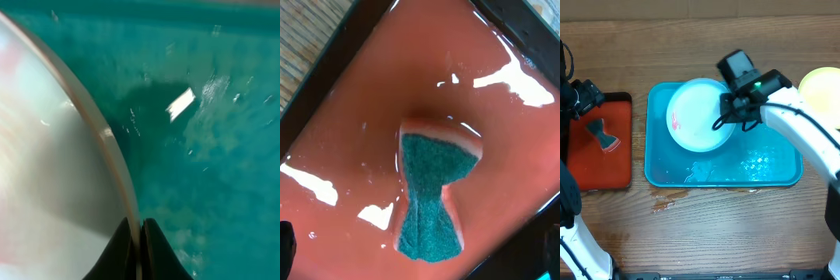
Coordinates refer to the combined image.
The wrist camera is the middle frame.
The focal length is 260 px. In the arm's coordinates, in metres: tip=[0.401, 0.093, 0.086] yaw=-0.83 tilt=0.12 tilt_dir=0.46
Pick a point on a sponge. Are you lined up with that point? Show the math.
Sponge: pixel (432, 190)
Where the gripper would land: (415, 167)
Error right in the image: about 0.010 m
Error up in the image: about -0.017 m
Image right, in the arm's axes = (cos(yaw), sin(yaw)) = (cos(-0.83), sin(-0.83)) = (0.675, -0.738)
Image up, in the arm's axes = (-sin(yaw), cos(yaw)) = (0.738, 0.675)
Move = error right * image right + error up * image up = 0.010 * (0.675, -0.738) + (-0.017) * (0.738, 0.675) = (-0.006, -0.019) m
New position = tip + move = (0.401, 0.093) + (-0.006, -0.019) = (0.395, 0.074) m
Distance to move = sqrt((-0.006)^2 + (-0.019)^2) = 0.01992 m
Lined up (within 0.02 m)? 0.01992 < 0.02, so yes
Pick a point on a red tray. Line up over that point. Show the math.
Red tray: pixel (348, 120)
Where the gripper would land: (415, 167)
Error right in the image: about -0.043 m
Error up in the image: about 0.021 m
Image right, in the arm's axes = (cos(yaw), sin(yaw)) = (cos(-0.83), sin(-0.83)) = (0.675, -0.738)
Image up, in the arm's axes = (-sin(yaw), cos(yaw)) = (0.738, 0.675)
Move = error right * image right + error up * image up = -0.043 * (0.675, -0.738) + 0.021 * (0.738, 0.675) = (-0.014, 0.046) m
New position = tip + move = (0.401, 0.093) + (-0.014, 0.046) = (0.387, 0.139) m
Distance to move = sqrt((-0.014)^2 + 0.046^2) = 0.048 m
Already lined up (within 0.02 m)? 0.048 >= 0.02, so no
